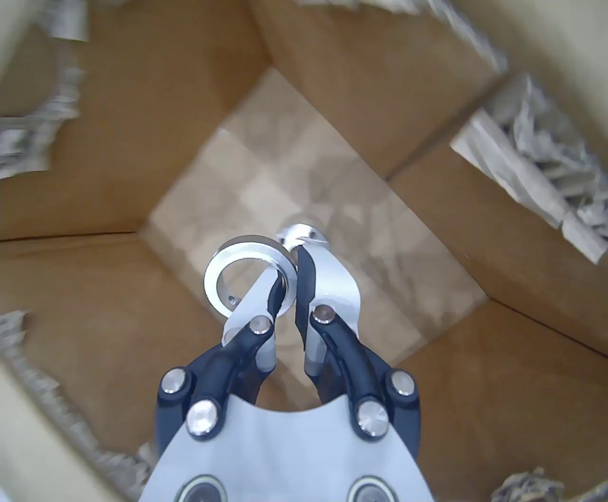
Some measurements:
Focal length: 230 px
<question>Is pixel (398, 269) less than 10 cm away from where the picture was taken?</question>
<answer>no</answer>
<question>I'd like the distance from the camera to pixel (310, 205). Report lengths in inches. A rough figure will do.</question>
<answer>9 in</answer>
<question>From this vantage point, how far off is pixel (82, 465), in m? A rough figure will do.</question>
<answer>0.11 m</answer>
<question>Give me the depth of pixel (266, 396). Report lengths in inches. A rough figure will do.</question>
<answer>9 in</answer>
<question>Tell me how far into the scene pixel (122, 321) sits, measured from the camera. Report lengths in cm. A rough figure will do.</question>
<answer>18 cm</answer>
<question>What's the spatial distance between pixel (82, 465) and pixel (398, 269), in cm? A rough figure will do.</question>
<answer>25 cm</answer>
